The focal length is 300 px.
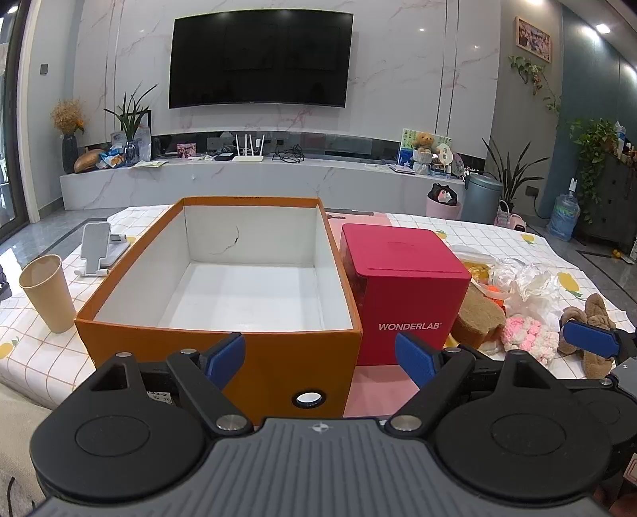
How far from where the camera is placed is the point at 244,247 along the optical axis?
0.438 meters

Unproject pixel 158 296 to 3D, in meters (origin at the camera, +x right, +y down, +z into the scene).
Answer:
(-0.197, 0.037, 0.321)

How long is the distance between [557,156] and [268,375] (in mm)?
2966

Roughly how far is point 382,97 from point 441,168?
0.648 m

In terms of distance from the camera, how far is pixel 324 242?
13.73 inches

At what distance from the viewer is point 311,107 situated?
1780 millimetres

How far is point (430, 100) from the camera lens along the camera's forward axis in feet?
5.771

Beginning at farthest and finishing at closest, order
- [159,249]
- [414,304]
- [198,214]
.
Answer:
[198,214] → [159,249] → [414,304]

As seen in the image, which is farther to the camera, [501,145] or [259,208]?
[501,145]

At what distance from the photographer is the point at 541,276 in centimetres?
34.2

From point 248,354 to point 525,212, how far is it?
9.265 feet

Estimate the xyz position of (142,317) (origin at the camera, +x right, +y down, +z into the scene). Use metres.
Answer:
(-0.191, 0.056, 0.273)

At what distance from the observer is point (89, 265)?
38.4cm

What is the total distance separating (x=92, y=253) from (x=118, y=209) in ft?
5.780

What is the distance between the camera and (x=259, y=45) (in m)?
1.465

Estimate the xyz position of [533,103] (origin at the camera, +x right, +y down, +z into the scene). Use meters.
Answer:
(1.765, -1.345, 1.709)

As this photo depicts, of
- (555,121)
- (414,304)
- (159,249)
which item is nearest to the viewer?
(414,304)

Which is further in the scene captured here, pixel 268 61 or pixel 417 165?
pixel 417 165

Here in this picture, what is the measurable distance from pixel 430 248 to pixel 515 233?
626mm

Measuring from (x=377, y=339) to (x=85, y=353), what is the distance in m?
0.331

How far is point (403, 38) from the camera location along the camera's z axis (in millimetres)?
1531

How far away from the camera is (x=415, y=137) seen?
187.3cm

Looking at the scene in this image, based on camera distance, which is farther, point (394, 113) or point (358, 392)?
point (394, 113)
